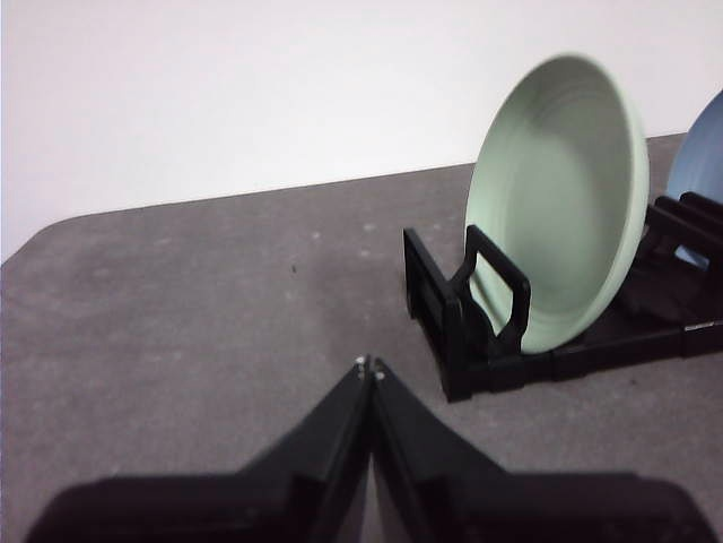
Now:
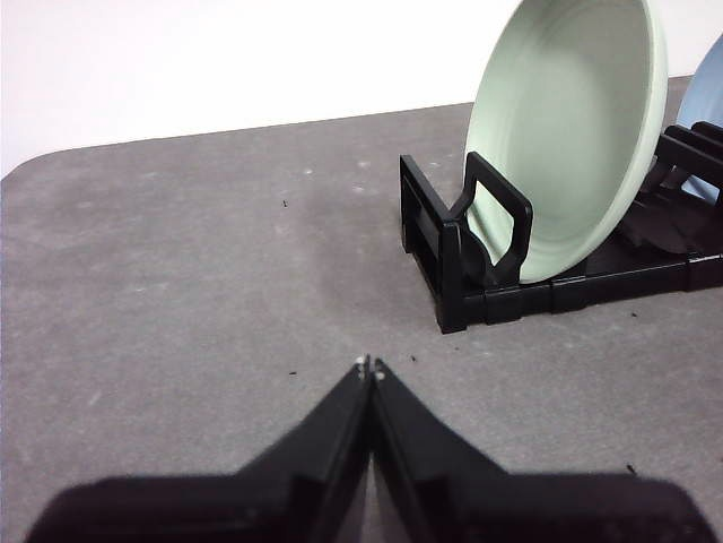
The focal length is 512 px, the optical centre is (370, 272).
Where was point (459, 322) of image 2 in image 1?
[464, 390]
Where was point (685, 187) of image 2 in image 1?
[677, 252]
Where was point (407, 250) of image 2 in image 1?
[412, 316]
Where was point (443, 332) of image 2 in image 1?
[449, 400]
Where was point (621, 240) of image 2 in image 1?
[620, 306]
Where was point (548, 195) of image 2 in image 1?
[545, 266]
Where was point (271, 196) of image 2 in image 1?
[281, 261]
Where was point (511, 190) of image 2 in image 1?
[509, 266]
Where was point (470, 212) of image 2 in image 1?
[472, 279]
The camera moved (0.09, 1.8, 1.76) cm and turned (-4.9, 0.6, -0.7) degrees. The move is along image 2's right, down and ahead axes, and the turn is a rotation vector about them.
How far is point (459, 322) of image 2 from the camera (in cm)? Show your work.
Same point in image 1: (464, 390)
Lens distortion: small
Without the rotation = (464, 390) rotated by (4.9, -0.6, 0.7) degrees = (456, 346)
Parallax in y = 346 - 322 = 24 px
Pixels from centre = 346 - 272 = 74 px
Depth = (focal length · move down - pixels from centre · move ahead) / parallax = (512 · 1.8 - 74 · 1.76) / 24 = (921.6 - 130.24) / 24 = 791.36 / 24 = 33.0 cm
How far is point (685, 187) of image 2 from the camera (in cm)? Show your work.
Same point in image 1: (677, 252)
Lens distortion: small
Without the rotation = (677, 252) rotated by (4.9, -0.6, 0.7) degrees = (672, 212)
Parallax in y = 212 - 187 = 25 px
Pixels from centre = 212 - 272 = -60 px
Depth = (focal length · move down - pixels from centre · move ahead) / parallax = (512 · 1.8 - (-60) · 1.76) / 25 = (921.6 - (-105.6)) / 25 = 1027.2 / 25 = 41.1 cm
